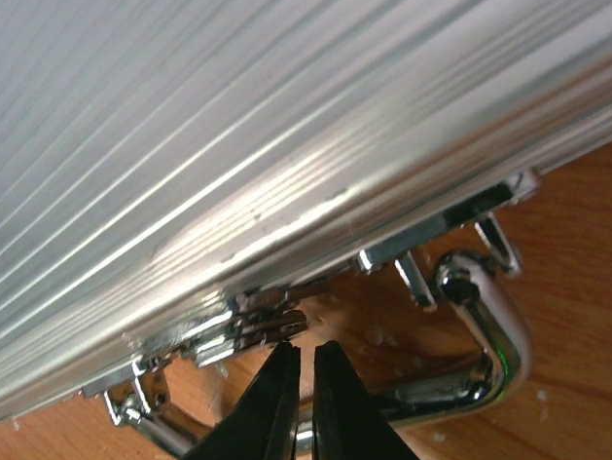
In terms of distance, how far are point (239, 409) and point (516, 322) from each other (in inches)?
1.99

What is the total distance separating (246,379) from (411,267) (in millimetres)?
76

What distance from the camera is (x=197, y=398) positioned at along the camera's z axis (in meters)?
0.130

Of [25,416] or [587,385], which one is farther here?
[25,416]

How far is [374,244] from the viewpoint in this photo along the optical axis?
67 mm

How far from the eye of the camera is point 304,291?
0.285 ft

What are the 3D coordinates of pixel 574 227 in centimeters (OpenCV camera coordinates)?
(5.7, -0.1, 8.0)

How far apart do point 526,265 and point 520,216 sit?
0.036 ft

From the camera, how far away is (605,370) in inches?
3.04

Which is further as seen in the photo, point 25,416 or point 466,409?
point 25,416

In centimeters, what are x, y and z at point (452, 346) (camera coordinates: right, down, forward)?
(3.5, 2.8, 9.1)

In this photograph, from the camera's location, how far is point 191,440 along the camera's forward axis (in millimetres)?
109

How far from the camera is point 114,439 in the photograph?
0.150m

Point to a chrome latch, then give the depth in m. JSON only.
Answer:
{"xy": [248, 325], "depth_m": 0.073}

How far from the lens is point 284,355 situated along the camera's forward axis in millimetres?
82

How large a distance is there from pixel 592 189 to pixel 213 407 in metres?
0.123

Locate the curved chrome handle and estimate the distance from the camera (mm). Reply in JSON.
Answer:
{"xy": [482, 325], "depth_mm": 68}

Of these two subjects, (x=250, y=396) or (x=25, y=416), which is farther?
(x=25, y=416)

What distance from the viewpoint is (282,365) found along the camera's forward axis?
77 millimetres
